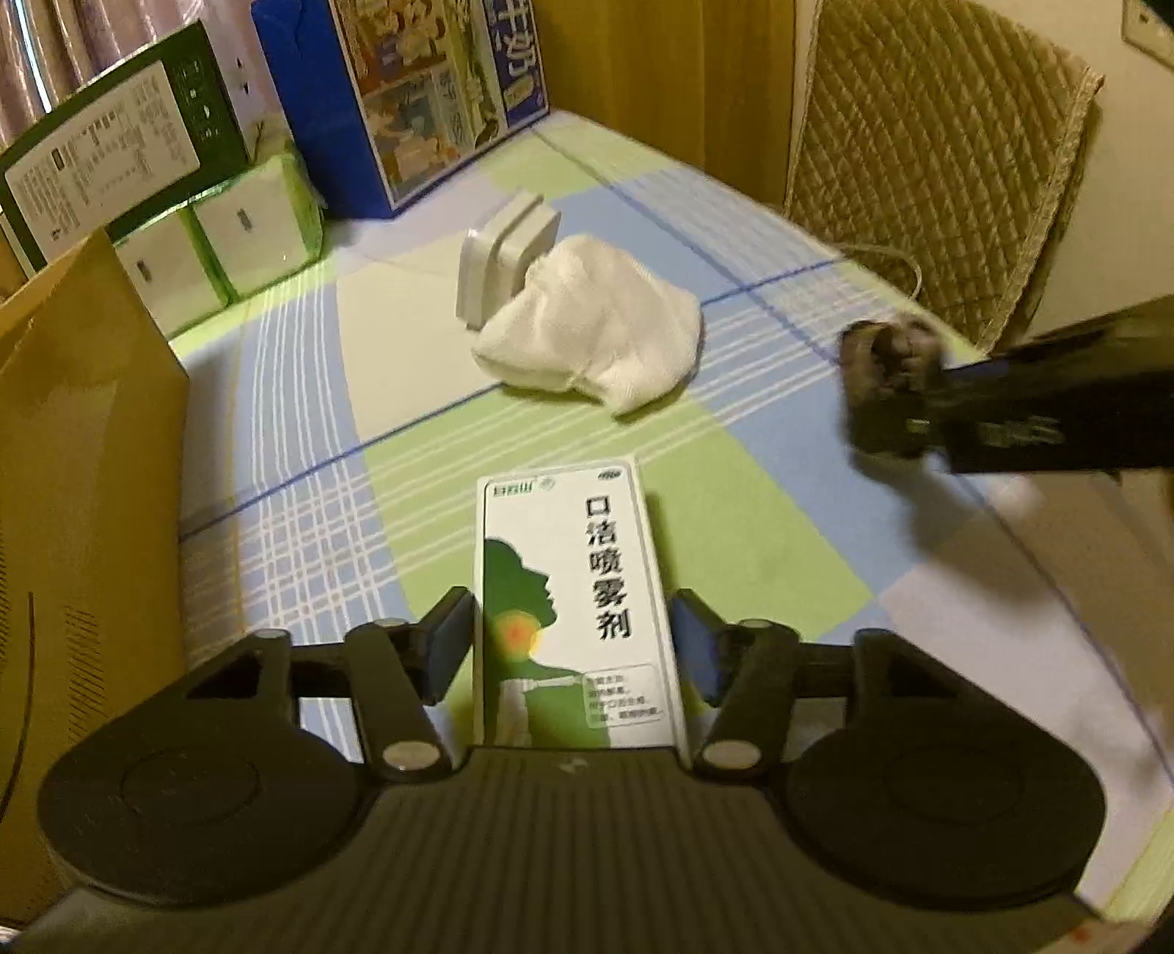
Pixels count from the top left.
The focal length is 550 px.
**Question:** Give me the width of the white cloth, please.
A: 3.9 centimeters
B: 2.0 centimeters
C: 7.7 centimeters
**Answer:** C: 7.7 centimeters

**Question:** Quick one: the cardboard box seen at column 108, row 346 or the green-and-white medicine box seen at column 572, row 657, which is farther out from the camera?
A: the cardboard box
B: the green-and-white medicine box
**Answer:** A: the cardboard box

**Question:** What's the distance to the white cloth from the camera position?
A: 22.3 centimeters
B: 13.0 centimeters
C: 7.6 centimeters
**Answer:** A: 22.3 centimeters

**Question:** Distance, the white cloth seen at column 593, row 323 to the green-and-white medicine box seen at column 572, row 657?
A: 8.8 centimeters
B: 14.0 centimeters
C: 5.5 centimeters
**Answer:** B: 14.0 centimeters

